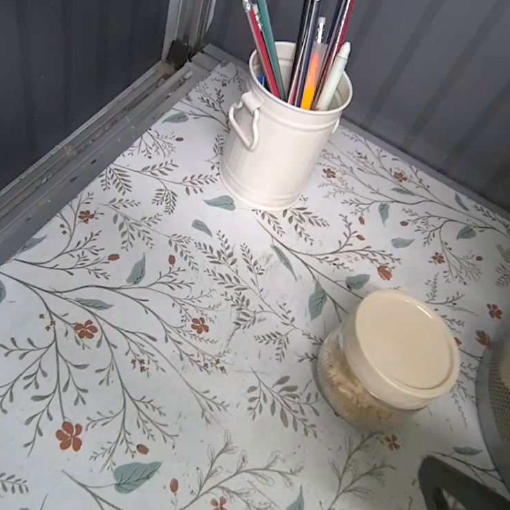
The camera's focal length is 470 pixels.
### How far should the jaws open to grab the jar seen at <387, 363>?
About 0.099 metres.

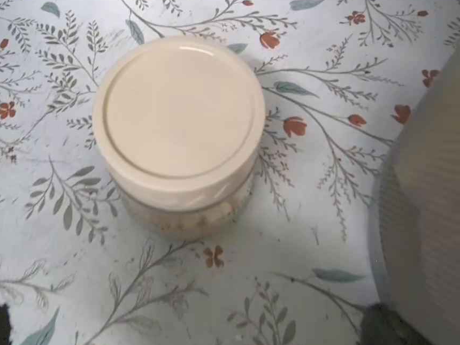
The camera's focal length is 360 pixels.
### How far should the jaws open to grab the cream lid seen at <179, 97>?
About 0.075 metres.

